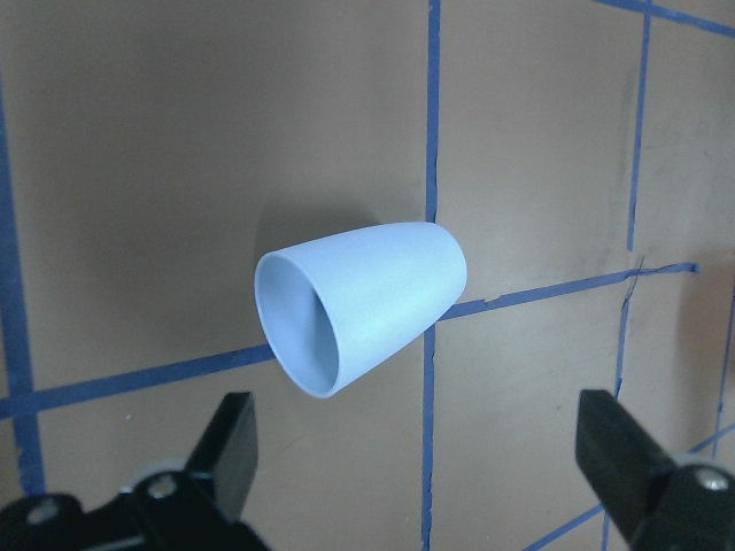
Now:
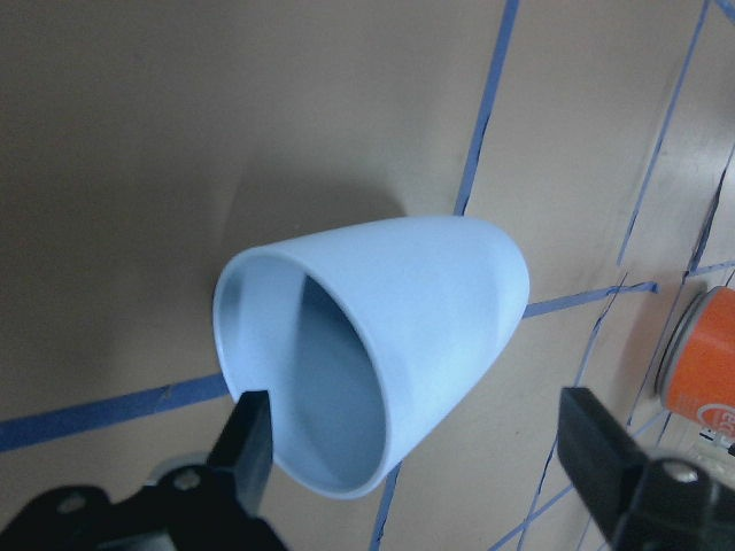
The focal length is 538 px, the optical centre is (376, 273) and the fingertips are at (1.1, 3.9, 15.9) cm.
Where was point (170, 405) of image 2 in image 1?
[240, 363]
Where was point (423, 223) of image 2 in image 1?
[380, 229]
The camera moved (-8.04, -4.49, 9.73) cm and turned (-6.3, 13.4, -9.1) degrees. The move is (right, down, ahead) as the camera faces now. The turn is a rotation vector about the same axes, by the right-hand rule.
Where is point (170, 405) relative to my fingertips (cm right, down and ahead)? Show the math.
Match in image 1: (240, 363)
Lens distortion: small
Corrected for the turn = (240, 363) rotated by (6.3, -13.4, 9.1) degrees = (88, 274)
Shift in y = 274 − 405 = -131 px
Pixels from centre = 274 − 273 = 1 px
Depth = (focal length × move down − pixels from centre × move ahead) / shift = (538 × (-4.49) − 1 × 9.73) / (-131) = (-2415.62 − 9.73) / (-131) = -2425.35 / (-131) = 18.5 cm
Right of the camera = (x − centre x) × depth / focal length = (170 − 376) × 18.5 / 538 = -7.1 cm
Down from the camera = (y − centre y) × depth / focal length = (405 − 273) × 18.5 / 538 = 4.5 cm
Offset = (right, down, depth) − fingertips = (-7.1, 4.5, 18.5) − (1.1, 3.9, 15.9) = (-8.2, 0.6, 2.6) cm
Between the fingers? no
